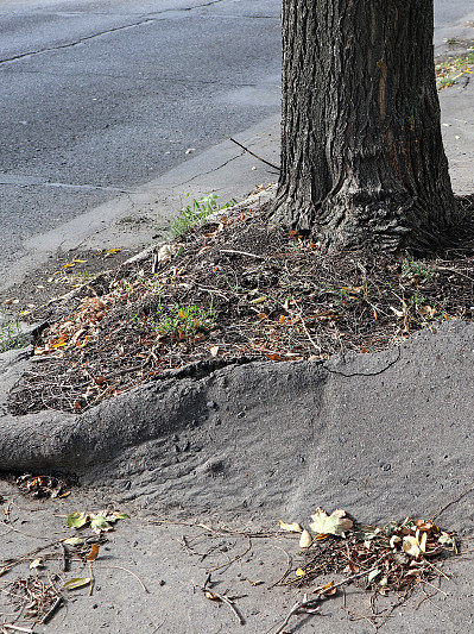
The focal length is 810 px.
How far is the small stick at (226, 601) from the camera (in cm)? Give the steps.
Edge pixels: (204, 580), (243, 625)
Real span: about 19.8 cm
Apparent span = sqrt((243 - 204)^2 + (625 - 580)^2) = 60 px
Depth = focal length * real span / apparent span = 810 * 19.8 / 60 = 267.3 cm
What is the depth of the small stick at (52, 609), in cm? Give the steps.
Edge pixels: (62, 596), (41, 624)
Real span: about 11.6 cm
Apparent span = sqrt((62 - 41)^2 + (624 - 596)^2) = 35 px
Depth = focal length * real span / apparent span = 810 * 11.6 / 35 = 268.5 cm
